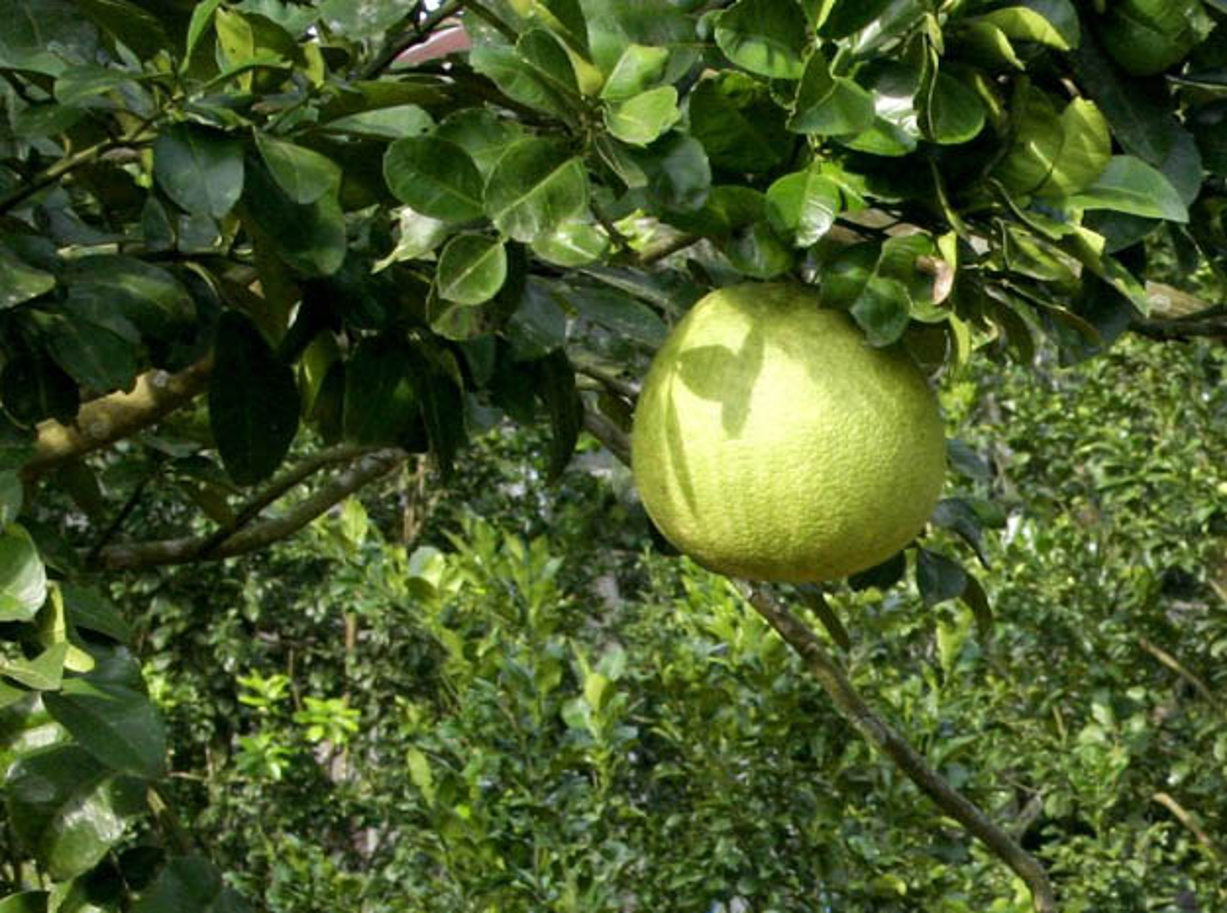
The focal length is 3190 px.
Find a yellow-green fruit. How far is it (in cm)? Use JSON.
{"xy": [786, 440], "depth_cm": 147.2}
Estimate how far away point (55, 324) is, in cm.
170.2
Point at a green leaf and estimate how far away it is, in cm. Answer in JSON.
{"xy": [250, 401], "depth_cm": 180.7}
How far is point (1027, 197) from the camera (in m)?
1.455
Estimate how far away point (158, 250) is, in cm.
180.3
